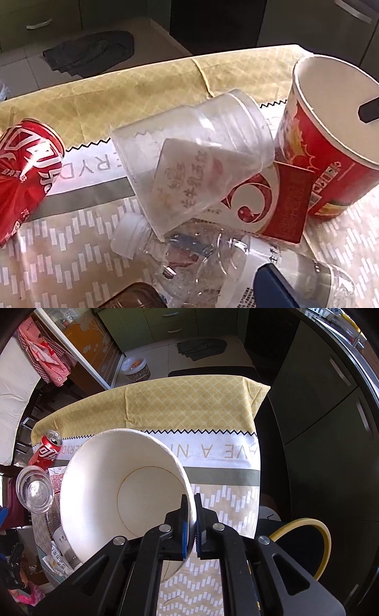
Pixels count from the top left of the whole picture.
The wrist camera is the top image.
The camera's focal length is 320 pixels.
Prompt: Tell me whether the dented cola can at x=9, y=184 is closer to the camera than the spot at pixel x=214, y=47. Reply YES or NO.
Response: YES

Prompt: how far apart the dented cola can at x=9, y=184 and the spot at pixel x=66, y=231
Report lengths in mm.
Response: 66 mm

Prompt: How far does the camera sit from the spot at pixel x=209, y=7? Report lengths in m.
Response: 1.253 m

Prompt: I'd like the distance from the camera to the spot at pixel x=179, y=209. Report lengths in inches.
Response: 6.5 in

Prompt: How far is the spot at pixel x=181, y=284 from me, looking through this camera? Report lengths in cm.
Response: 18.7 cm

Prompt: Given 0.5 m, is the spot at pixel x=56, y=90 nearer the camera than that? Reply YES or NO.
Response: YES

